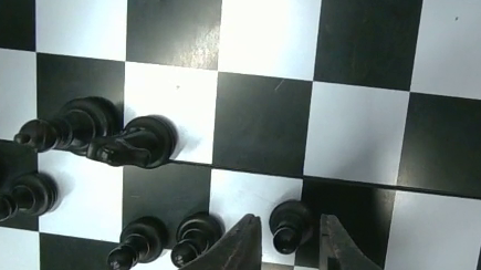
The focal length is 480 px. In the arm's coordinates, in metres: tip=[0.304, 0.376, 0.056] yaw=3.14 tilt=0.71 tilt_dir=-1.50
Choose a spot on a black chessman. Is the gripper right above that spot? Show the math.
Black chessman: pixel (145, 235)
Going straight down, the gripper lands at: (290, 224)
Error right in the image ≈ -0.051 m
Error up in the image ≈ -0.007 m
Image right, in the arm's axes = (cos(yaw), sin(yaw)) = (cos(3.14), sin(3.14)) = (-1.000, 0.002)
Image up, in the arm's axes = (-sin(yaw), cos(yaw)) = (-0.002, -1.000)
Move = error right × image right + error up × image up = -0.051 × (-1.000, 0.002) + (-0.007) × (-0.002, -1.000) = (0.051, 0.007) m
New position = tip + move = (0.304, 0.376) + (0.051, 0.007) = (0.355, 0.383) m
Distance to move = √(0.051² + 0.007²) = 0.051 m
Lined up (within 0.02 m)? 0.051 ≥ 0.02, so no
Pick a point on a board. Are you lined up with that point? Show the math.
Board: pixel (421, 96)
Going straight down, the gripper lands at: (290, 224)
Error right in the image ≈ 0.042 m
Error up in the image ≈ 0.040 m
Image right, in the arm's axes = (cos(yaw), sin(yaw)) = (cos(3.14), sin(3.14)) = (-1.000, 0.002)
Image up, in the arm's axes = (-sin(yaw), cos(yaw)) = (-0.002, -1.000)
Move = error right × image right + error up × image up = 0.042 × (-1.000, 0.002) + 0.040 × (-0.002, -1.000) = (-0.042, -0.040) m
New position = tip + move = (0.304, 0.376) + (-0.042, -0.040) = (0.262, 0.336) m
Distance to move = √((-0.042)² + (-0.040)²) = 0.058 m
Lined up (within 0.02 m)? 0.058 ≥ 0.02, so no
